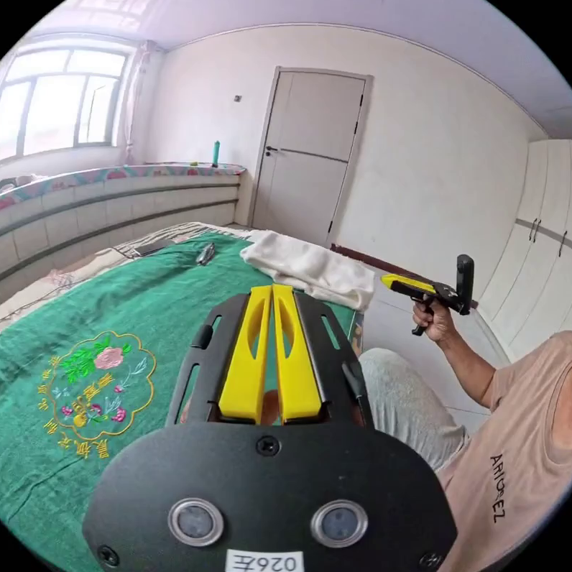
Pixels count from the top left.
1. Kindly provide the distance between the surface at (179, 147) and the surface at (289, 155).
178 centimeters.
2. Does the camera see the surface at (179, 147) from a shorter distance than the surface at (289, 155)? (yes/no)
No.
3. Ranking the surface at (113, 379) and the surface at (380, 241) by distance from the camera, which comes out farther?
The surface at (380, 241).
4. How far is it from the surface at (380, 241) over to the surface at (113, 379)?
244 centimeters.
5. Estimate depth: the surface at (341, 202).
212 centimeters.
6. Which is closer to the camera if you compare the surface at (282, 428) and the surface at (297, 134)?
The surface at (282, 428).
